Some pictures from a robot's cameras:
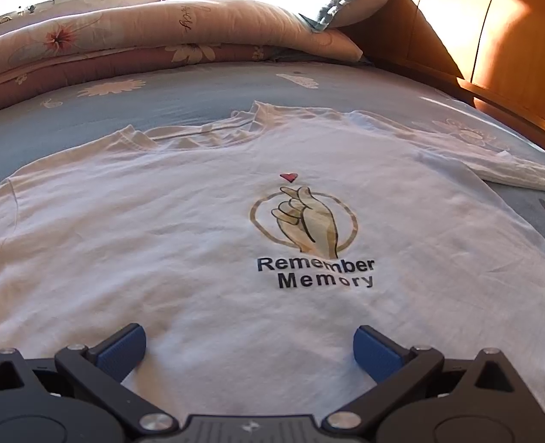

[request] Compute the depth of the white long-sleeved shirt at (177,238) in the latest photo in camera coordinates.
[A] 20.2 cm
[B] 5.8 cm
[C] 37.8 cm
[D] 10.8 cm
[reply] A
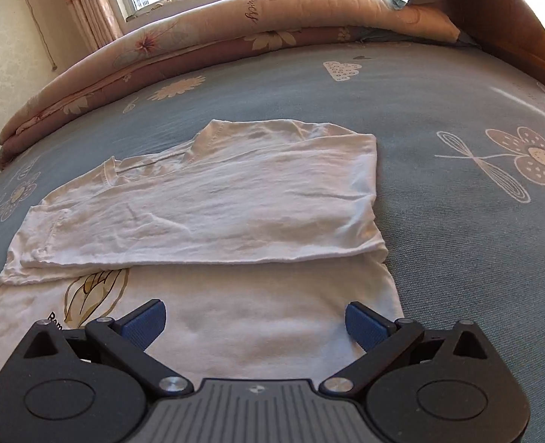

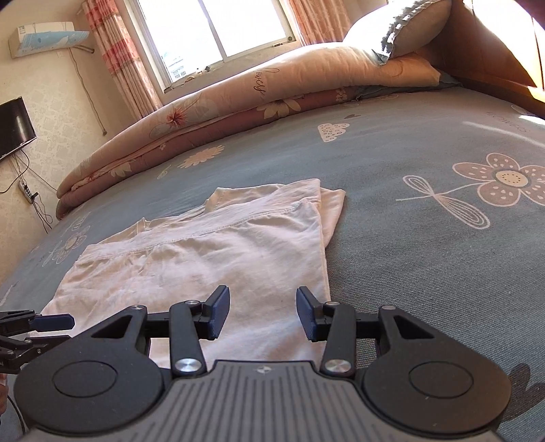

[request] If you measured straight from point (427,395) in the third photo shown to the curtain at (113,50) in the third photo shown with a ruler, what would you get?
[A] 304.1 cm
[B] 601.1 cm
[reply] A
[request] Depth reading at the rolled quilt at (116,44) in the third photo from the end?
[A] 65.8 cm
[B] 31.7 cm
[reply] A
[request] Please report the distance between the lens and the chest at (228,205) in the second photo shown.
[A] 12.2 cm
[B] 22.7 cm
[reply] B
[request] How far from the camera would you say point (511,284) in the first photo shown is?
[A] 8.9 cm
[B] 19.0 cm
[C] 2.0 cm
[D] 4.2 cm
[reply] B
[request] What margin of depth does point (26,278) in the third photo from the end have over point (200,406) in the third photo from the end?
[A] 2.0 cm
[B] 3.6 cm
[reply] B
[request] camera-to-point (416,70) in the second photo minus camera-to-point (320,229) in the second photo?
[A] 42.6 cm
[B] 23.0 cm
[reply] B
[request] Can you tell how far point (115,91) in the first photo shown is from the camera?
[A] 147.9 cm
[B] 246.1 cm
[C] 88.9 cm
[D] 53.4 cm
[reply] D
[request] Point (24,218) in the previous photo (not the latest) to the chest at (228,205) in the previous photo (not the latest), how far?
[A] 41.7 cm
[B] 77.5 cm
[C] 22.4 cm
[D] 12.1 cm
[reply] A
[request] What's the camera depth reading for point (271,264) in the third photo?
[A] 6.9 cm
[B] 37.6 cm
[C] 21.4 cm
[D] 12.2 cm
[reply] C
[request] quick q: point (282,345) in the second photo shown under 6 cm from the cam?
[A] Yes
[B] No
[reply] B
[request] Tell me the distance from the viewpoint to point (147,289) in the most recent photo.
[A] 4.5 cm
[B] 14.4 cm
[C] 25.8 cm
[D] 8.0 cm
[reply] C
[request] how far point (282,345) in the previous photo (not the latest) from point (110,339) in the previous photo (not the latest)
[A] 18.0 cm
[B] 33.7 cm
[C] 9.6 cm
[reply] C
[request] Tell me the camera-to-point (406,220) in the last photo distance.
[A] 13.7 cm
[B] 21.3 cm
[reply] B
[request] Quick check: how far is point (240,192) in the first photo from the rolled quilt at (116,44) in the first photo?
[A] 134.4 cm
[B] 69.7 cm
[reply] B
